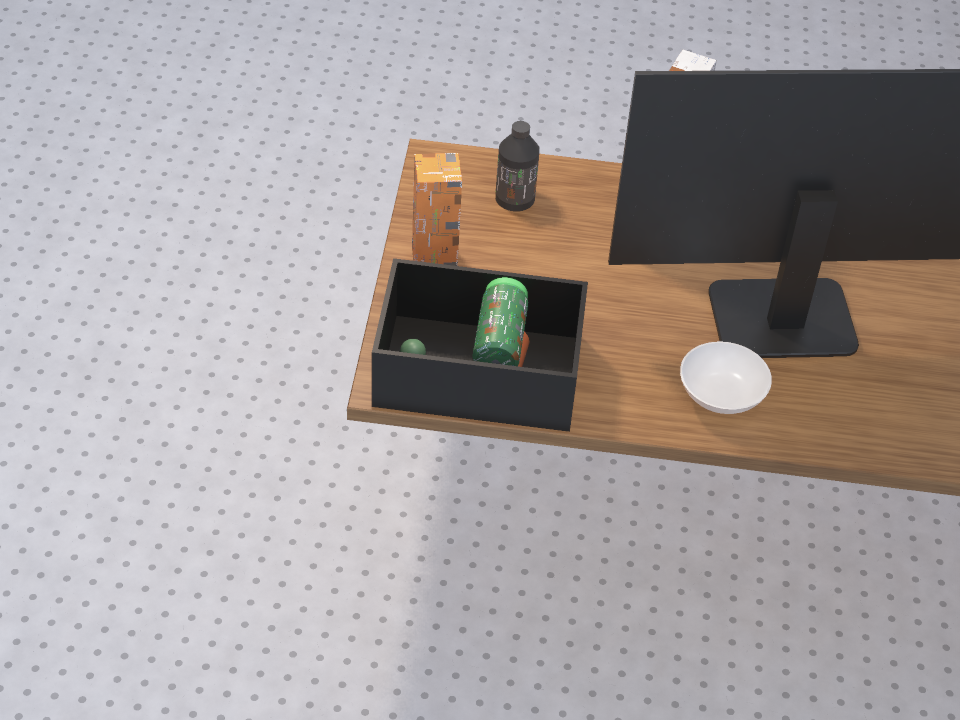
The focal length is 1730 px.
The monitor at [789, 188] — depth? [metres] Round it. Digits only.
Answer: 2.6
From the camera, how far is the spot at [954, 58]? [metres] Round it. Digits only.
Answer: 4.4
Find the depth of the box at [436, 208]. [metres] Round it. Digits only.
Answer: 2.7
